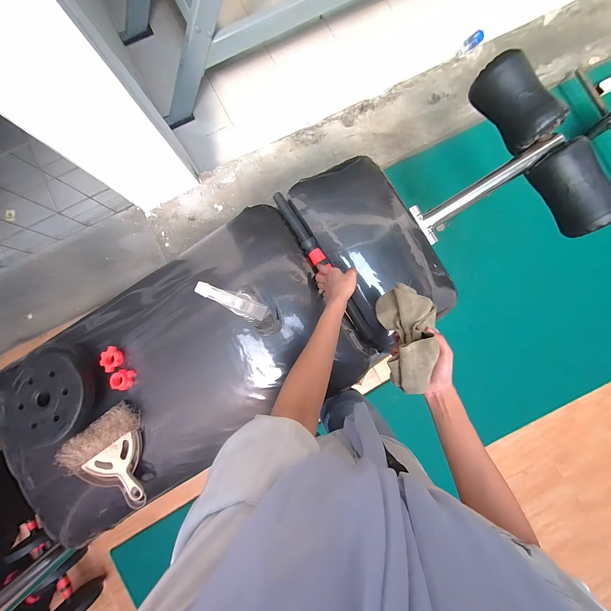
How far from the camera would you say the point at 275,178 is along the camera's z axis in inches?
47.77

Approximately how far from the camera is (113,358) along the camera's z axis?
55.0 centimetres

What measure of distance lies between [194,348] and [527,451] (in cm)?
152.5

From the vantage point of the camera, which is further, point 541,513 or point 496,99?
point 541,513

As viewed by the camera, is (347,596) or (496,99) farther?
(496,99)

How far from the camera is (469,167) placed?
3.854 ft

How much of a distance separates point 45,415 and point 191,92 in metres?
1.65

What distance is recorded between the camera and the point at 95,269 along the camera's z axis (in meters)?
1.24

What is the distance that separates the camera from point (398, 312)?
1.418 feet

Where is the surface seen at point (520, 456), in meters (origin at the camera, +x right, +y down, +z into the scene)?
(0.995, 0.698, 1.219)

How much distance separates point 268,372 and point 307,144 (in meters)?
1.13

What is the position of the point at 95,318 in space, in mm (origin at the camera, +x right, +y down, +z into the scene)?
(-478, 29, 599)

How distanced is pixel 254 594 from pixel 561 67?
6.540 ft

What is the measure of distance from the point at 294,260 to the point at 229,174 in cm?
87.4

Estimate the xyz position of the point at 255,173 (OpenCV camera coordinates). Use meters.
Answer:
(-0.230, -0.608, 1.216)

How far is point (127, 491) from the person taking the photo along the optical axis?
0.51 metres

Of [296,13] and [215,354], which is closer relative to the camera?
[215,354]

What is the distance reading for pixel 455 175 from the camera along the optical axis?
120.6cm

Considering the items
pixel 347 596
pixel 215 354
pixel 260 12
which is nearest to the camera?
pixel 347 596

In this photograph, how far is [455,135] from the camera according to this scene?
1183mm

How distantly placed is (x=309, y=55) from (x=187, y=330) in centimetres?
198.5

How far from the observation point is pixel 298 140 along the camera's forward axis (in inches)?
48.77

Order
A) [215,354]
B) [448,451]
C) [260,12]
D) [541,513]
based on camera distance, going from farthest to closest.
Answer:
1. [260,12]
2. [541,513]
3. [215,354]
4. [448,451]
